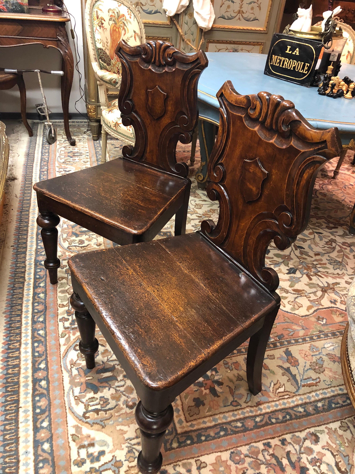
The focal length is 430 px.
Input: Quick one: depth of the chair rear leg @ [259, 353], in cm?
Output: 118.4 centimetres
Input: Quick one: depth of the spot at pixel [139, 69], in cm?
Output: 140.4 centimetres
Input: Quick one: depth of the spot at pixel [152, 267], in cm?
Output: 109.0 centimetres
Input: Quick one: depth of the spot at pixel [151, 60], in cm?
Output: 136.6 centimetres
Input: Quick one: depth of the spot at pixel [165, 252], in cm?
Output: 114.2 centimetres
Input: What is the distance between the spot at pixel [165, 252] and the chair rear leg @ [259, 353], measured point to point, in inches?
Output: 14.9 inches
